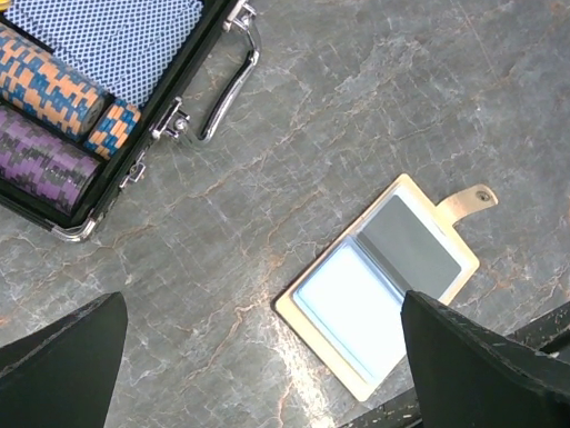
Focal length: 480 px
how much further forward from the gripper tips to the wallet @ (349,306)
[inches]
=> I'd say 4.6 in.
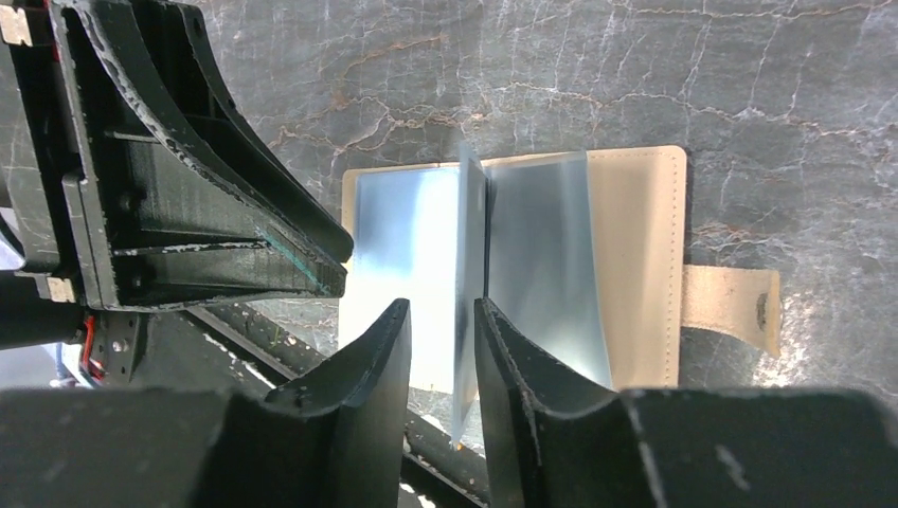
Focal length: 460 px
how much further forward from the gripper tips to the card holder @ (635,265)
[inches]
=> I'd say 0.9 in.
